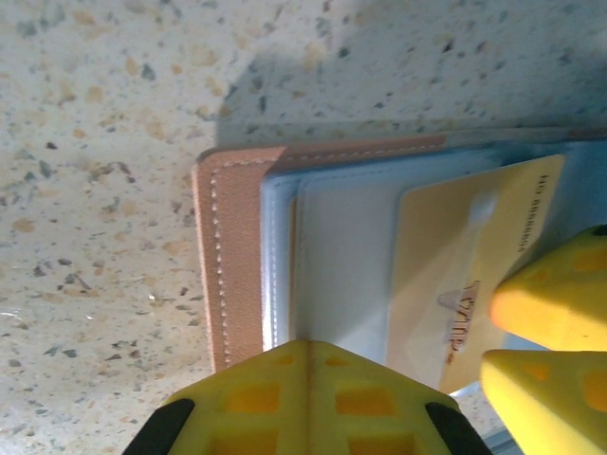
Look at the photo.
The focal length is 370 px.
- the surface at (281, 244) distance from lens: 80 millimetres
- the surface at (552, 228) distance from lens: 111 millimetres
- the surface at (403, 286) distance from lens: 96 millimetres
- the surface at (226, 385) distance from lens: 69 millimetres
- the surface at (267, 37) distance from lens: 66 millimetres
